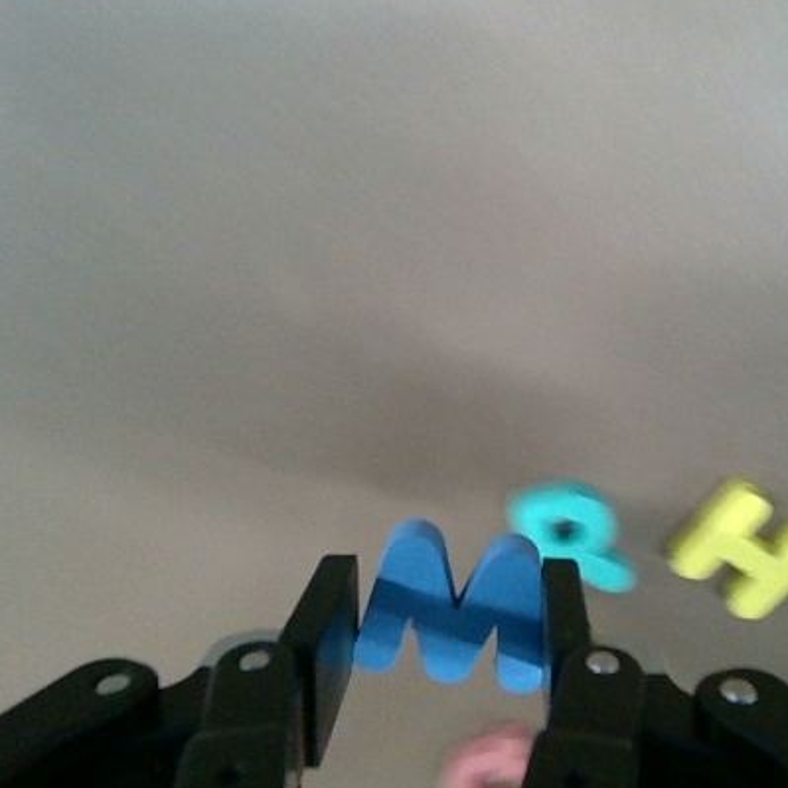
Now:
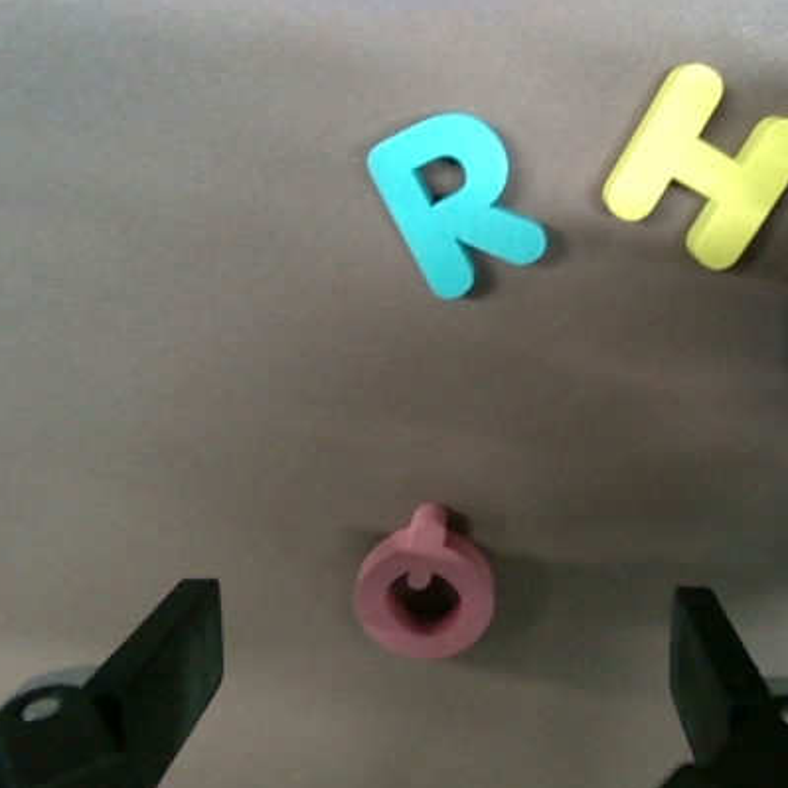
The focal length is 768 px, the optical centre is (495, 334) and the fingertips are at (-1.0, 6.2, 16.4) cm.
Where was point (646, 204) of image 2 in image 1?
[706, 571]
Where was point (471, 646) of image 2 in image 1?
out of view
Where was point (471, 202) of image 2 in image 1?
[583, 551]
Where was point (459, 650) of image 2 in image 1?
out of view
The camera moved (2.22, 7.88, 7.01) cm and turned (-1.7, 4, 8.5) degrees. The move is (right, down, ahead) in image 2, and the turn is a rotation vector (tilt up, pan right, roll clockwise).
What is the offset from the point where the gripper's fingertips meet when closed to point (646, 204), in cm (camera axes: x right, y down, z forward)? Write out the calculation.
In image 1: (706, 571)
Lens distortion: small
With the camera's turn undone = (706, 571) rotated by (1.7, -4, -8.5) degrees = (678, 513)
Parallax in y = 513 − 204 = 309 px
Pixels from centre = 513 − 334 = 179 px
Depth = (focal length × move down − pixels from centre × move ahead) / parallax = (768 × 7.88 − 179 × 7.01) / 309 = (6051.84 − 1254.79) / 309 = 4797.05 / 309 = 15.5 cm
Right of the camera = (x − centre x) × depth / focal length = (646 − 495) × 15.5 / 768 = 3.0 cm
Down from the camera = (y − centre y) × depth / focal length = (204 − 334) × 15.5 / 768 = -2.6 cm
From the fingertips = (right, down, depth) − fingertips = (3.0, -2.6, 15.5) − (-1.0, 6.2, 16.4) = (4.0, -8.8, -0.9) cm
Between the fingers? no
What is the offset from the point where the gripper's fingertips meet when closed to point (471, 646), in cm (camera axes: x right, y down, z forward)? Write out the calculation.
In image 1: out of view, so can't triangulate
Estimated depth ≈ 19.0 cm
Right of the camera = (x − centre x) × depth / focal length = (471 − 495) × 19.0 / 768 = -0.6 cm
Down from the camera = (y − centre y) × depth / focal length = (646 − 334) × 19.0 / 768 = 7.7 cm
From the fingertips = (right, down, depth) − fingertips = (-0.6, 7.7, 19.0) − (-1.0, 6.2, 16.4) = (0.4, 1.5, 2.6) cm
Between the fingers? no
